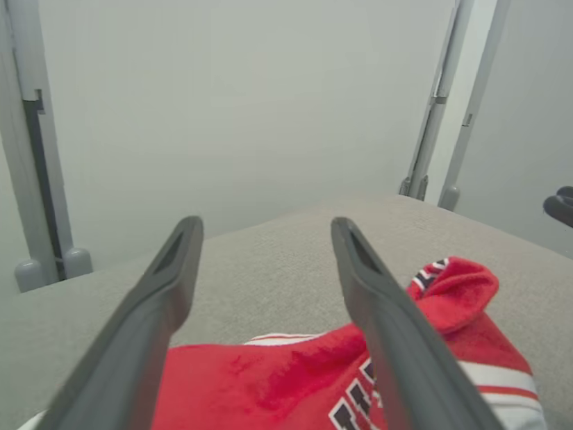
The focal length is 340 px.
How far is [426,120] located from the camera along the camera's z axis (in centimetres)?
101.6

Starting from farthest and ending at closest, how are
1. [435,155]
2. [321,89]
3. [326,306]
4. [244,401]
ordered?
[435,155] > [321,89] > [326,306] > [244,401]

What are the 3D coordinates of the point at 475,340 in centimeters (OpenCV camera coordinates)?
(9.5, 6.3, 17.2)

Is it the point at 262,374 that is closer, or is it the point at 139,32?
the point at 262,374

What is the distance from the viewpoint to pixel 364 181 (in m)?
0.978

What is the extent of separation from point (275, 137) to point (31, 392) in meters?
0.600

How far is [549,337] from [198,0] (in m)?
0.621

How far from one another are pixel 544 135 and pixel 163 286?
3.522 feet

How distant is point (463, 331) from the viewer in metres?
0.171

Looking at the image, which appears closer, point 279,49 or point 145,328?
point 145,328

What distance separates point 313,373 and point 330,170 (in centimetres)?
71.2

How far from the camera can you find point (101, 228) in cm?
57.4

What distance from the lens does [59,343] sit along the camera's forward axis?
235 mm

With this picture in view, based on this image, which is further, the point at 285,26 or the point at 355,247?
the point at 285,26

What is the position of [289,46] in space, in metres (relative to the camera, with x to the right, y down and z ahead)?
(0.007, -0.328, 0.642)

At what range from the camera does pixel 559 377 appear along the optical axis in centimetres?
27.2

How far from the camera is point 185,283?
0.273 feet

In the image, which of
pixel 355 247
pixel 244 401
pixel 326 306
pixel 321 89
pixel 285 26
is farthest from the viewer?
pixel 321 89

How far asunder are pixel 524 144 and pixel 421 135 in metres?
0.269

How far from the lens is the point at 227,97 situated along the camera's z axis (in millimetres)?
610

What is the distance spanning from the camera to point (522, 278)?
401 mm

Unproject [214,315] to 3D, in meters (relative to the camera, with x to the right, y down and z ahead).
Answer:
(-0.058, 0.082, 0.275)

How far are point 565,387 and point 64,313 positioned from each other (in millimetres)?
399
